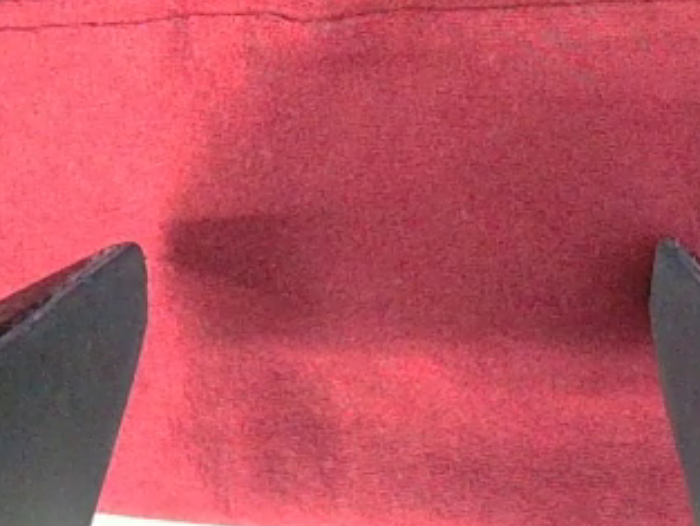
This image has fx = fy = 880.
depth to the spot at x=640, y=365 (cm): 15.2
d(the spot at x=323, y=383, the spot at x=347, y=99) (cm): 5.6
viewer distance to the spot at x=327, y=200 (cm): 14.9
